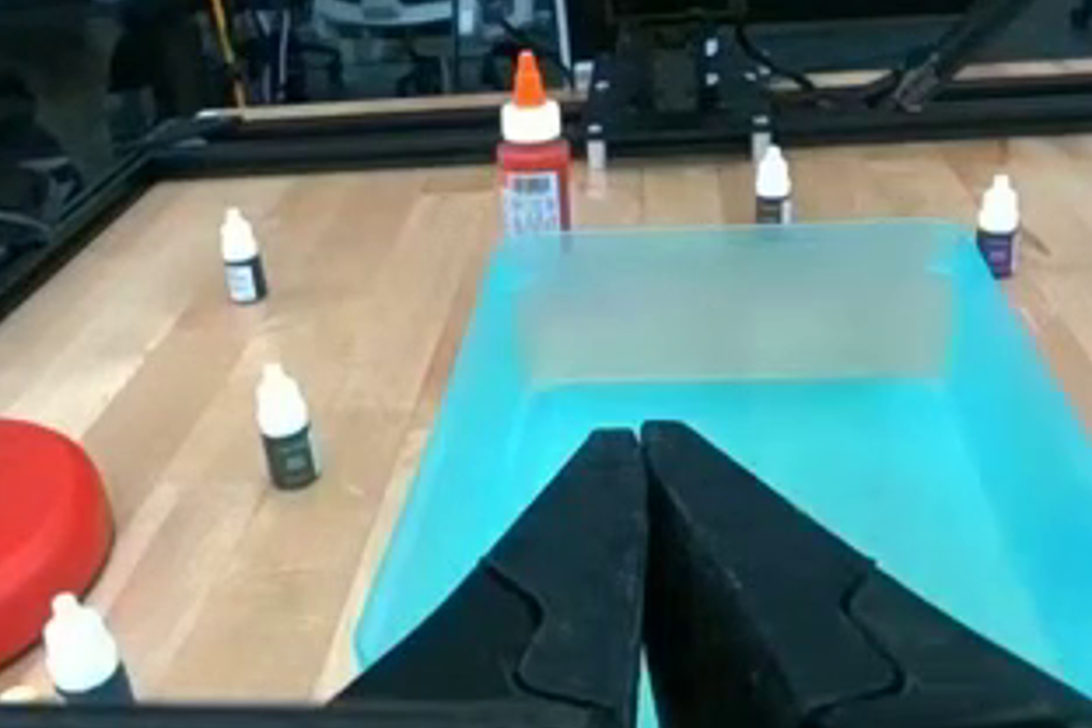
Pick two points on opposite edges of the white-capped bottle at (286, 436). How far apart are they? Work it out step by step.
Real size ≈ 4.8 cm
Endpoints: (270, 365), (299, 487)
Size in pixels = √((299 - 270)² + (487 - 365)²) = 125 px
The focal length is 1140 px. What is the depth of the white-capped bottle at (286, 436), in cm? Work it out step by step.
Distance = focal length × real size / size in pixels = 1140 × 4.8 / 125 = 43.8 cm
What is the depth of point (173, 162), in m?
0.794
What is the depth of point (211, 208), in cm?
73.4
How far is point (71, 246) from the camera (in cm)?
67.1
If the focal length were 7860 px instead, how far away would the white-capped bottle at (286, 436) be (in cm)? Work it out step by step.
Distance = focal length × real size / size in pixels = 7860 × 4.8 / 125 = 301.8 cm
